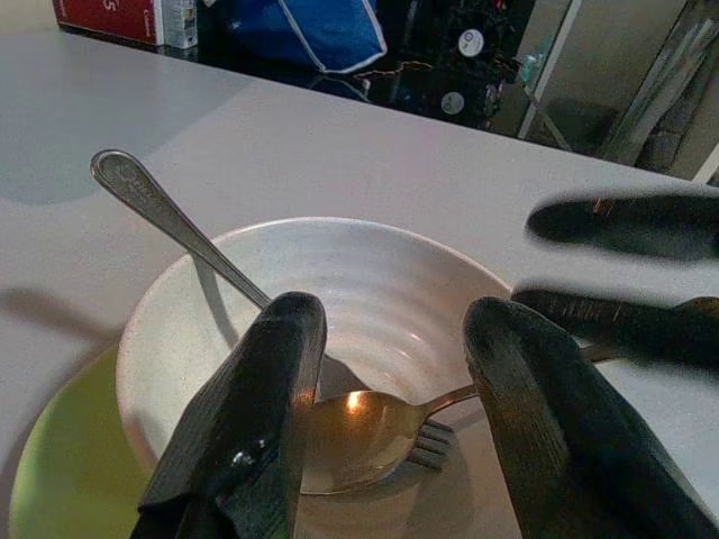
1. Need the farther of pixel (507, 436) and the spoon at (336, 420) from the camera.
spoon at (336, 420)
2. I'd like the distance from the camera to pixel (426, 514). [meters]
0.170
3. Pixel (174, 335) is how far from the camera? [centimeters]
17.5
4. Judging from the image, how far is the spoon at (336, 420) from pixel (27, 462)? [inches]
4.4
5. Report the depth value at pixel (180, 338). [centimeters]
17.7
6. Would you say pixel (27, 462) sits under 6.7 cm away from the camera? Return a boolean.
False
